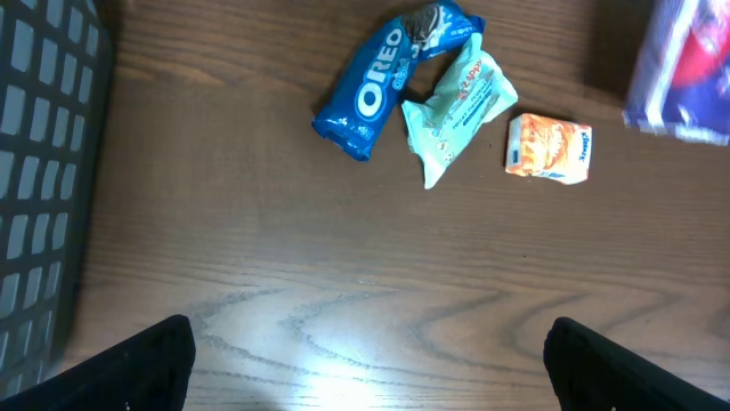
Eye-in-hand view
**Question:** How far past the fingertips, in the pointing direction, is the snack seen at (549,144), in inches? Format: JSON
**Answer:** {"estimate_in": 10.4}

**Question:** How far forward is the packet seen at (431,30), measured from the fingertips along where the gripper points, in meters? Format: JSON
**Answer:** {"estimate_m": 0.281}

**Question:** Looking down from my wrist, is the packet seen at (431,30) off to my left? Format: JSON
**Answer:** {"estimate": false}

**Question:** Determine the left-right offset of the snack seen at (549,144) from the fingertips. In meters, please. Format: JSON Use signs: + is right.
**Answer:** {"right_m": 0.170}

